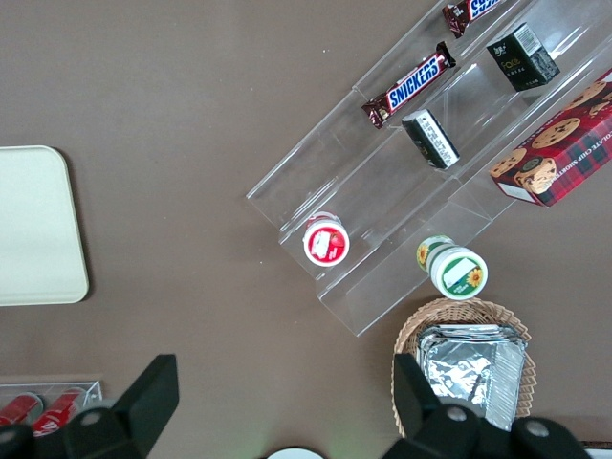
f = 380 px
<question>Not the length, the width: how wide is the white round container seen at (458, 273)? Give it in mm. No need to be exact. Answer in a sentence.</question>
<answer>I'd estimate 46 mm.</answer>
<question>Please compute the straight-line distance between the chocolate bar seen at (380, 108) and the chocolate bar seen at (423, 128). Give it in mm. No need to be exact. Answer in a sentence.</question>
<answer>I'd say 103 mm.</answer>
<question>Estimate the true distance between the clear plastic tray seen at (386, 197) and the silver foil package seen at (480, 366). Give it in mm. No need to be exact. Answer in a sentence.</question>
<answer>It comes to 295 mm.</answer>
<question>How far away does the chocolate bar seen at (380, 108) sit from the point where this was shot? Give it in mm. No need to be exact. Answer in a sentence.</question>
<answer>Its depth is about 488 mm.</answer>
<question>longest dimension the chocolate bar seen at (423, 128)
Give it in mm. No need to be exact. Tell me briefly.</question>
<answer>Approximately 69 mm.</answer>
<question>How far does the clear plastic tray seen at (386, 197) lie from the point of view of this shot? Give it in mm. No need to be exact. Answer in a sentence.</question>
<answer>The camera is 600 mm from the clear plastic tray seen at (386, 197).</answer>
